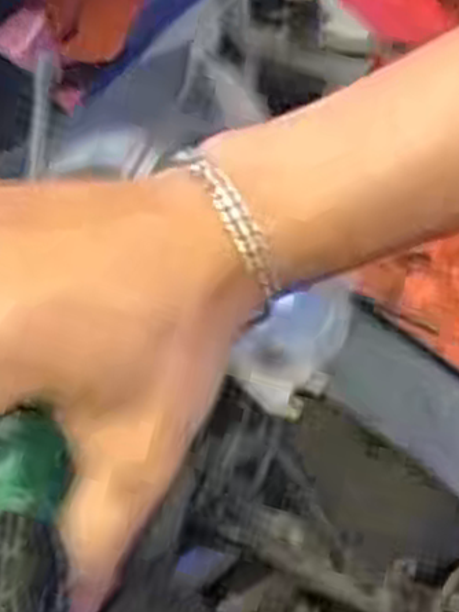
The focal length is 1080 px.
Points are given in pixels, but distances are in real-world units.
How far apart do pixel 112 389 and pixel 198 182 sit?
2.73 inches

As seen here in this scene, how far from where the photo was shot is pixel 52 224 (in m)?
0.30

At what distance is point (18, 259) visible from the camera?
0.29 m

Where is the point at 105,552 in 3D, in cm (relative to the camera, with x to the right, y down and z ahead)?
(-3.2, 6.3, 28.7)

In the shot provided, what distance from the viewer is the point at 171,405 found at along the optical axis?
0.30 metres

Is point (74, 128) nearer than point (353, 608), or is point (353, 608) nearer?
point (74, 128)

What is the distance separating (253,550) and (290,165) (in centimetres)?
25.8

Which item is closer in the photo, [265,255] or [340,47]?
[265,255]

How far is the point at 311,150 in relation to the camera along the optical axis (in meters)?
0.32

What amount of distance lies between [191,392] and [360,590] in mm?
263

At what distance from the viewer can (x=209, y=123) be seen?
458 millimetres

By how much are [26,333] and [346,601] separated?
0.30 meters

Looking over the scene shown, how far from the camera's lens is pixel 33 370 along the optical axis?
281mm

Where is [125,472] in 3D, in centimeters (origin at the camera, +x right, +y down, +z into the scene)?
(-2.7, 4.4, 29.3)

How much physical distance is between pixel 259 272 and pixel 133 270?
1.40 inches

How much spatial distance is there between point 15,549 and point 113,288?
0.244 ft

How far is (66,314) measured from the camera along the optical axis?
0.28 m

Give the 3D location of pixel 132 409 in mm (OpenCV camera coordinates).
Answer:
(-26, 28, 296)

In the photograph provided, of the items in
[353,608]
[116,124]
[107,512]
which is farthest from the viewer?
[353,608]

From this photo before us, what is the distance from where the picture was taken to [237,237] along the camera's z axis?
0.31 meters

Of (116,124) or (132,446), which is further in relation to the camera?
(116,124)

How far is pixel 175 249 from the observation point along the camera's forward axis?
0.31 m

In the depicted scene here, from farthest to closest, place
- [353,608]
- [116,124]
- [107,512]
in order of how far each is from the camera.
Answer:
[353,608] > [116,124] > [107,512]
